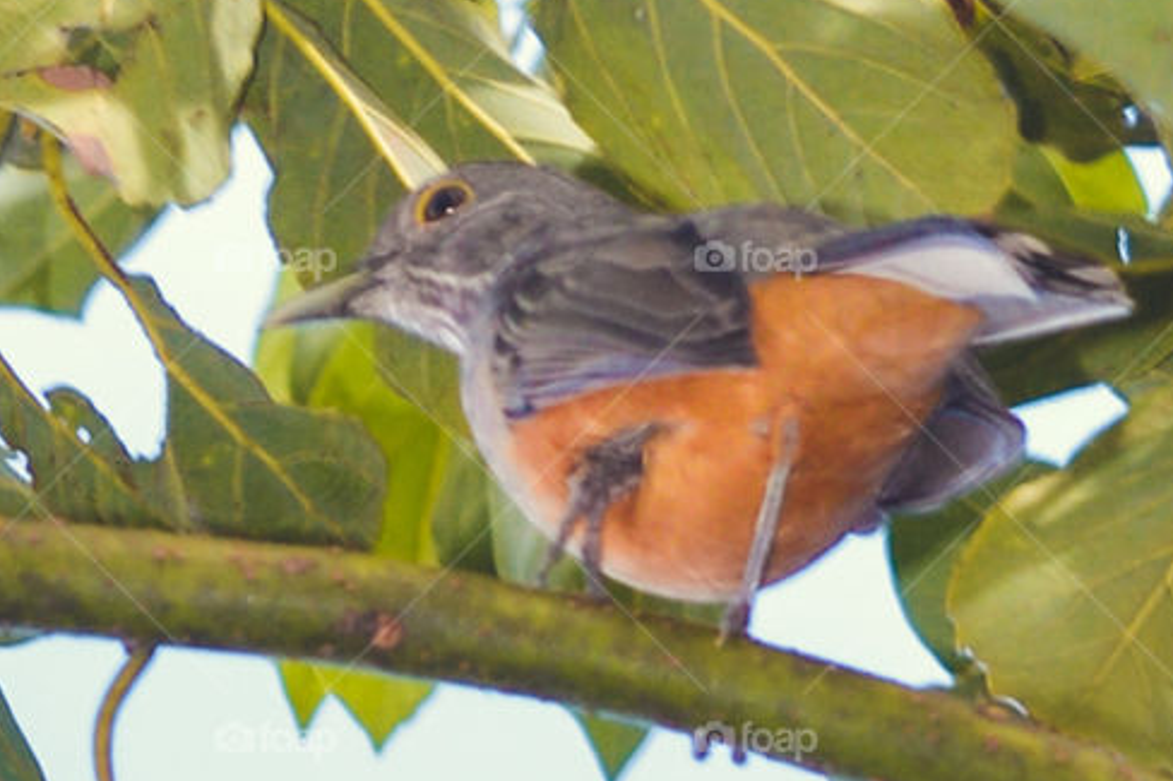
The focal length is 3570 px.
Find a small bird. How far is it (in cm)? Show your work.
Location: (710, 366)
Edge pixels: (280, 316), (1116, 316)
Span in pixels = 1116 - 280 = 836 px
Real span ≈ 20.5 cm
Distance from the camera = focal length * real span / span in pixels = 3570 * 20.5 / 836 = 87.5 cm
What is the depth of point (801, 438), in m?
0.871
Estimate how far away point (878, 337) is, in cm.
87.1
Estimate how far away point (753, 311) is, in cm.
86.3
